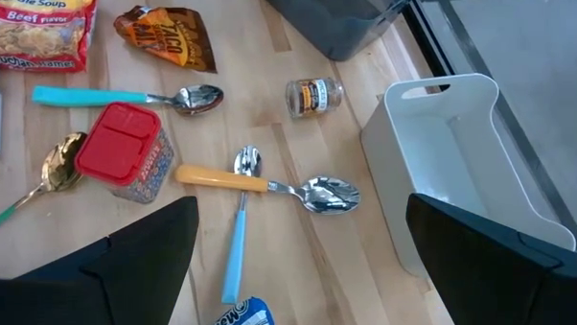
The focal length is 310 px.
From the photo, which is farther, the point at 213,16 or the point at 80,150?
the point at 213,16

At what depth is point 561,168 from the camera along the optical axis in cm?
149.8

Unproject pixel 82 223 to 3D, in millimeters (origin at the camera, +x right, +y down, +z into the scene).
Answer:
(-196, 58, 291)

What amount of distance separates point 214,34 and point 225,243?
0.844 ft

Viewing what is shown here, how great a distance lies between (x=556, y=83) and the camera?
5.532ft

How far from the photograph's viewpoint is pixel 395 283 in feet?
1.068

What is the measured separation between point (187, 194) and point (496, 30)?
81.30 inches

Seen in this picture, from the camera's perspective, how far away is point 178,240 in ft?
0.290

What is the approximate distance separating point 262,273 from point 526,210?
27.4cm

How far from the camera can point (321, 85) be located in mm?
343

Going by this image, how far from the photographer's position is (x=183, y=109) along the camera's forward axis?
0.338m

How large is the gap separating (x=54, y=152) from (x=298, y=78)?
0.273m

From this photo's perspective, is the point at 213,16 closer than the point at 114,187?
No

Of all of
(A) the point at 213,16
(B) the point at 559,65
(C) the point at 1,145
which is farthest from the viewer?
(B) the point at 559,65

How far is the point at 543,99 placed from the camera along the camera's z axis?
1.632 meters

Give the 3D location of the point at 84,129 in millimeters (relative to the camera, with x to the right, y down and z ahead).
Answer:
(-214, -34, 321)

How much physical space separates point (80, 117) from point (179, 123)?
0.103 meters

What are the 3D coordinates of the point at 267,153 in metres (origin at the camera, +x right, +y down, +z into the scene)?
(-0.023, -0.010, 0.349)

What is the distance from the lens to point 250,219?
12.64 inches

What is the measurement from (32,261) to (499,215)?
470mm

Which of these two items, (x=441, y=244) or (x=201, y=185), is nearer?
(x=441, y=244)

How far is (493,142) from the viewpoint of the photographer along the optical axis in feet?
1.132

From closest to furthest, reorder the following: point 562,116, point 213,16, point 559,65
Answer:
point 213,16 < point 562,116 < point 559,65
